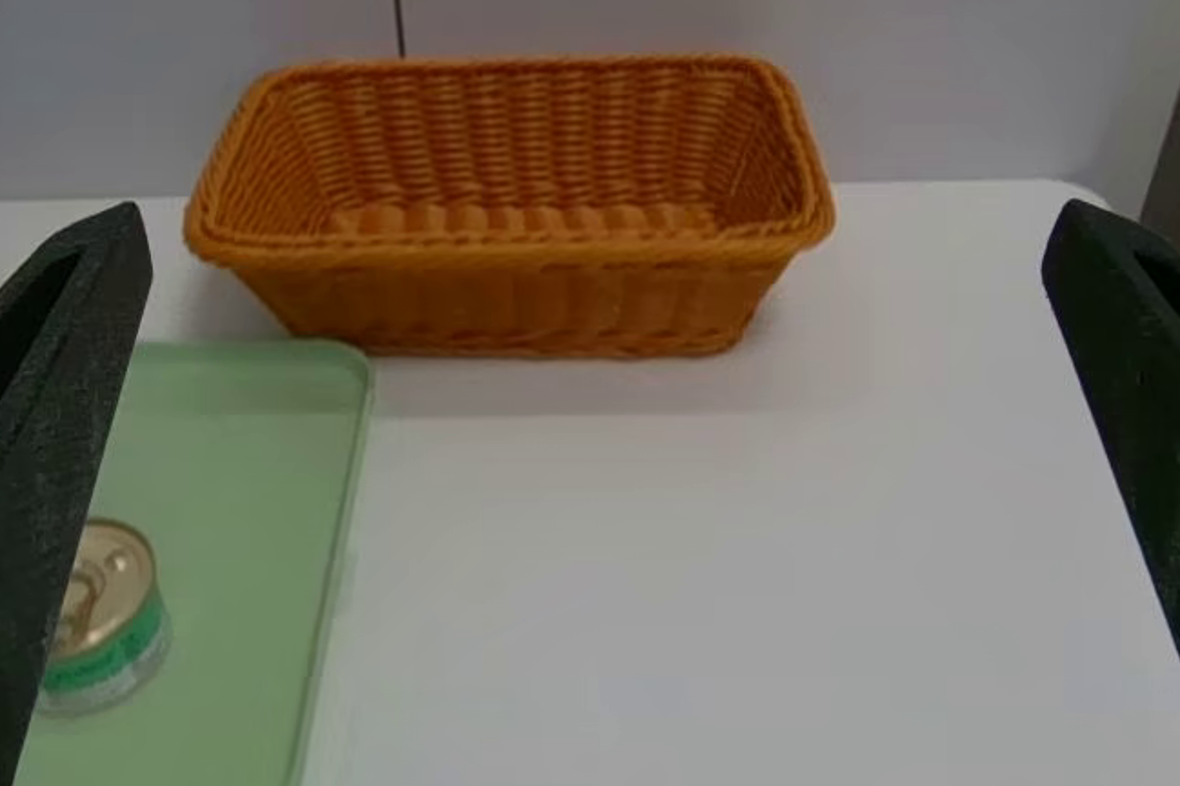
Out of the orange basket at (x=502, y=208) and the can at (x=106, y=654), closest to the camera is the can.
